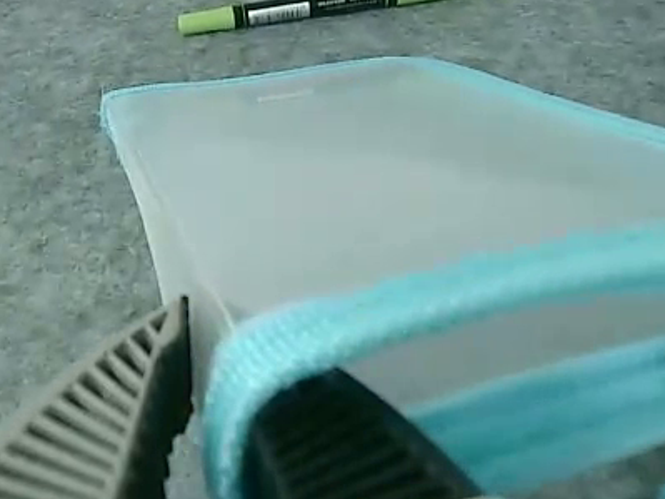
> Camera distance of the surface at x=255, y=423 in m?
0.101 m
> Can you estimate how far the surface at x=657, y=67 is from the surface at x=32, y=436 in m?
0.296 m
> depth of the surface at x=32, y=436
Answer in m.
0.092 m
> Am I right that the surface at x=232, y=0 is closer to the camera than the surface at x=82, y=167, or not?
no
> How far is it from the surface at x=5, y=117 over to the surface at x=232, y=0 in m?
0.119 m
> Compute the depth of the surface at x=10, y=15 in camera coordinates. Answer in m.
0.342 m
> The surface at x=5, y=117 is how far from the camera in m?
0.297 m
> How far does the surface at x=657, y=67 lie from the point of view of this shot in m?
0.314 m
